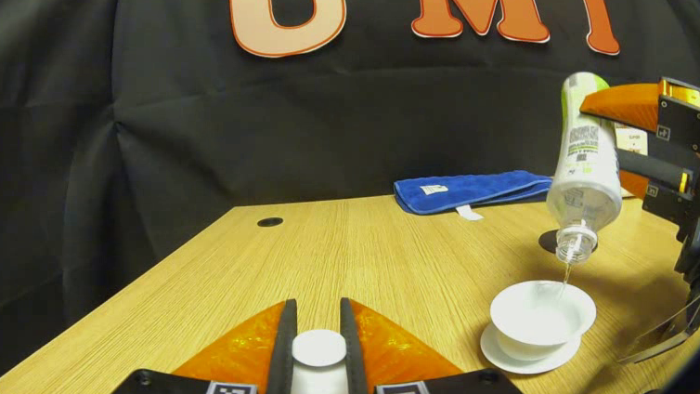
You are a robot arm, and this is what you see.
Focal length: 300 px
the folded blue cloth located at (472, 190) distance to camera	59.8 cm
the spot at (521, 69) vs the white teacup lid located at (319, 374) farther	The spot at (521, 69)
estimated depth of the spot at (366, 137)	66.1 cm
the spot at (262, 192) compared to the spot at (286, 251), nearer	The spot at (286, 251)
